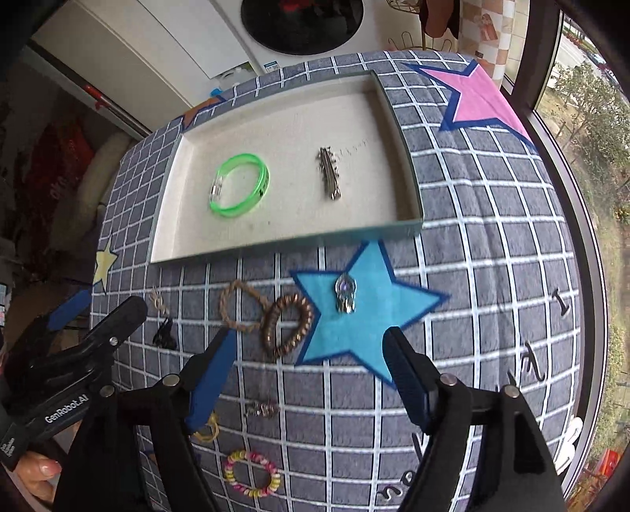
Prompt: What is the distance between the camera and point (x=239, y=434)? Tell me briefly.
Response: The estimated depth of point (x=239, y=434) from the camera is 20 centimeters.

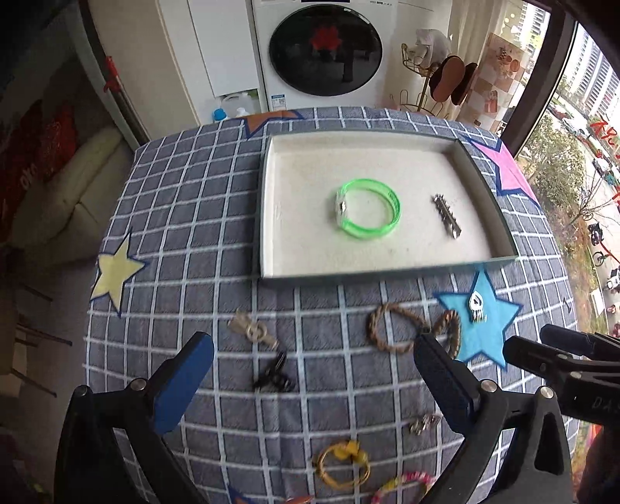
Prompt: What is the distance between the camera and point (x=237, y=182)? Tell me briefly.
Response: The estimated depth of point (x=237, y=182) from the camera is 30 centimeters.

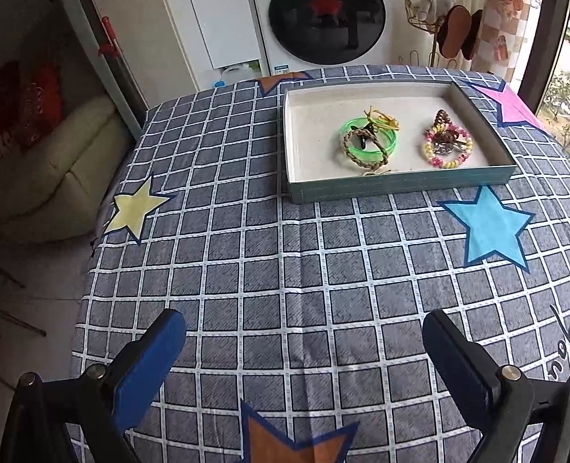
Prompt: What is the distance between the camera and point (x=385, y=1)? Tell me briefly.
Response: The estimated depth of point (x=385, y=1) from the camera is 87 centimeters.

